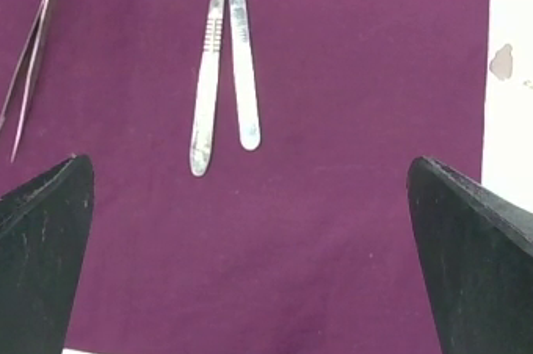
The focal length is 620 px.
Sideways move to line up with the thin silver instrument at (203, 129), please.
left 1.1 inches
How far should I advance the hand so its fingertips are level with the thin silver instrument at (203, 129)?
5.1 inches
